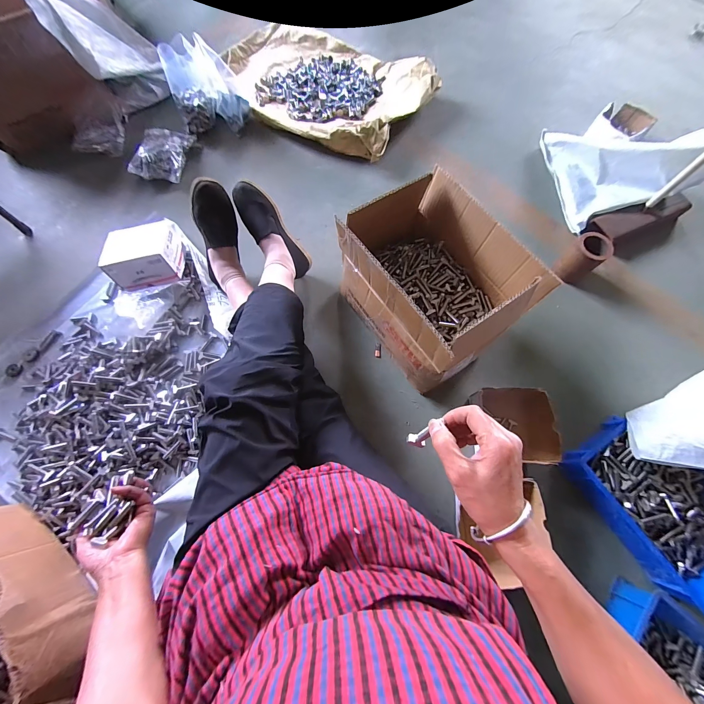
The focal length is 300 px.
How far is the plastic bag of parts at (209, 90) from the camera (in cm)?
92.9
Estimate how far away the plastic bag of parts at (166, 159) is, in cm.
92.2
